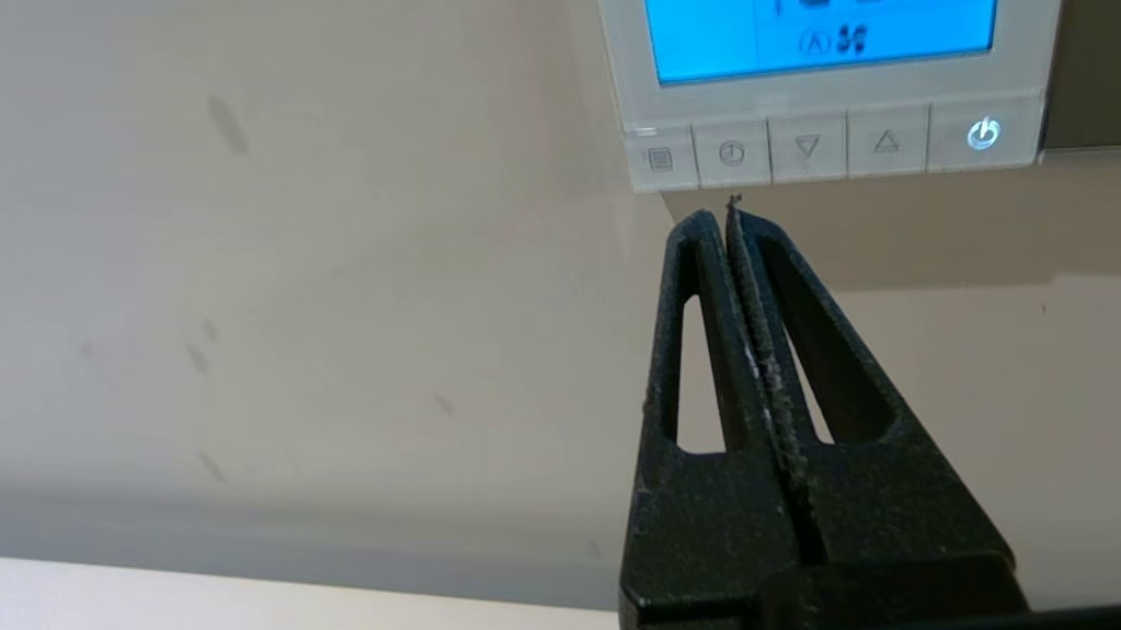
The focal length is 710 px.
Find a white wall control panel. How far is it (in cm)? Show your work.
Location: (837, 94)
Opposite edges: (604, 33), (1056, 33)
Span in the image = 1056 − 604 = 452 px
Actual span ≈ 8.0 cm
Distance = focal length × actual span ÷ span in the image = 710 × 8.0 ÷ 452 = 12.6 cm
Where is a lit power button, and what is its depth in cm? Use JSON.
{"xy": [982, 135], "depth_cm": 13.2}
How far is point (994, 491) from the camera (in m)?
0.205
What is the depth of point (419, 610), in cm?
30.7
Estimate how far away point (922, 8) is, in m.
0.123
